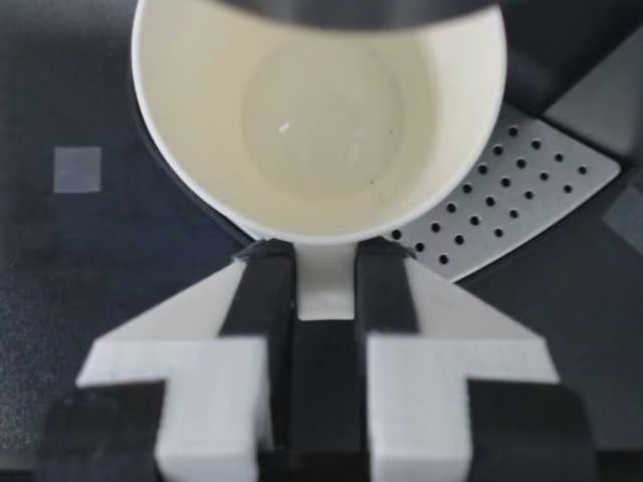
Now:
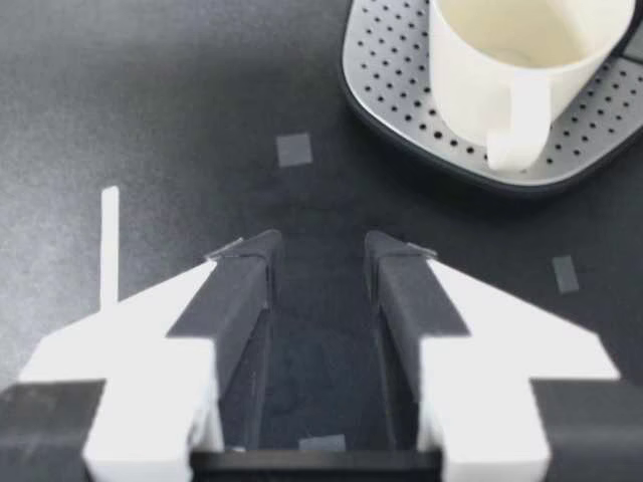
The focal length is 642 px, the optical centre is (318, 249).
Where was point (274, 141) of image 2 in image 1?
[51, 152]
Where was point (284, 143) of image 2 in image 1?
[64, 157]
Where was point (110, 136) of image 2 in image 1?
out of view
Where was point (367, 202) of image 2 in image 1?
[166, 261]
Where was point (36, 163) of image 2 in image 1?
out of view
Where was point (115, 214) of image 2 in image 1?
out of view
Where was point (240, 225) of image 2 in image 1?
out of view
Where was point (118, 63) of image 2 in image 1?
out of view
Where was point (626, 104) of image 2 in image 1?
[529, 190]
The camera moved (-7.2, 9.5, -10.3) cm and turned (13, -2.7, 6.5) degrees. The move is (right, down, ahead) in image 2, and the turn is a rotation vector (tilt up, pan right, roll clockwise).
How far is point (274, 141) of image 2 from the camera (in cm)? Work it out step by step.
Same point in image 1: (51, 152)
Lens distortion: small
Corrected for the turn = (51, 152) rotated by (-13, 2.7, -6.5) degrees = (86, 327)
Disparity in x = 86 - 274 = -188 px
Pixels from centre = 86 - 318 = -232 px
Depth = (focal length · move right - pixels from centre · move ahead) / disparity = (642 · (-7.2) - (-232) · (-10.3)) / (-188) = (-4622.4 - 2389.6) / (-188) = -7012 / (-188) = 37.3 cm
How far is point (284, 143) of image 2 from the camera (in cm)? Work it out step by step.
Same point in image 1: (64, 157)
Lens distortion: small
Corrected for the turn = (64, 157) rotated by (-13, 2.7, -6.5) degrees = (98, 331)
Disparity in y = 331 - 143 = 188 px
Pixels from centre = 331 - 249 = 82 px
Depth = (focal length · move down - pixels from centre · move ahead) / disparity = (642 · 9.5 - 82 · (-10.3)) / 188 = (6099 - (-844.6)) / 188 = 6943.6 / 188 = 36.9 cm
